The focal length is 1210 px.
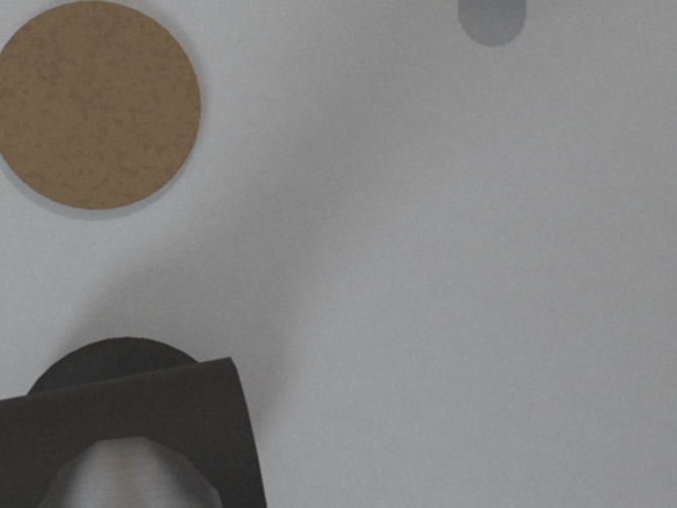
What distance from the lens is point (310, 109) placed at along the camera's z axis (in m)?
0.534

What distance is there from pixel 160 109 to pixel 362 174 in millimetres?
92

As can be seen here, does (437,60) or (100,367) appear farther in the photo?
(437,60)

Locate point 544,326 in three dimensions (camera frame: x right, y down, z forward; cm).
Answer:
(9.3, 3.3, 54.6)

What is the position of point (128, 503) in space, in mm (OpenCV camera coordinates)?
(-49, 58, 284)

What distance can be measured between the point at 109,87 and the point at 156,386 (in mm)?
209

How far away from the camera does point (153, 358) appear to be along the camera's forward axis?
48.1 centimetres

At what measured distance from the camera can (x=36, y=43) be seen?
0.511 meters

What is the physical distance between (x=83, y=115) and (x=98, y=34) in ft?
0.116

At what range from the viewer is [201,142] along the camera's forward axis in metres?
0.525

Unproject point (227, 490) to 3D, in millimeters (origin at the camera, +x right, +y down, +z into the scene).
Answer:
(-30, 64, 326)

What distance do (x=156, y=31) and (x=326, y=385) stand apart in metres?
0.169

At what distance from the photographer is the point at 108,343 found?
0.481 m

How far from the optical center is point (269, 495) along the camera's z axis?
0.521 meters

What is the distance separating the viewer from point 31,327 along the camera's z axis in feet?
1.667

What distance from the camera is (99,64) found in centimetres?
51.5

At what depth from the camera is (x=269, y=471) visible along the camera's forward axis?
20.53 inches

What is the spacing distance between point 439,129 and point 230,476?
25.7 centimetres

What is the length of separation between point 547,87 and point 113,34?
196 mm
